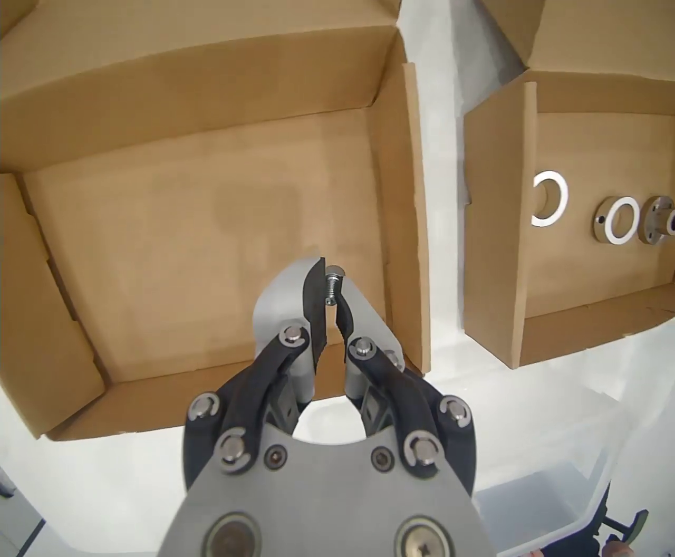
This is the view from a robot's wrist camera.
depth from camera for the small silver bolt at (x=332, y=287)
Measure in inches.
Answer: 4.9 in.
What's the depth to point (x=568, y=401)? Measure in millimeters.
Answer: 323 mm.
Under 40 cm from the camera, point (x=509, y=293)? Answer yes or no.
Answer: Yes.
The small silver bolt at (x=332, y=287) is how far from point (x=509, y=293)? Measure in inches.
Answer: 6.0 in.
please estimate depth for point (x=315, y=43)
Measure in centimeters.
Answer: 13.5 cm.
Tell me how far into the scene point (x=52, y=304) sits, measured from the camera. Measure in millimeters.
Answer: 195 mm.
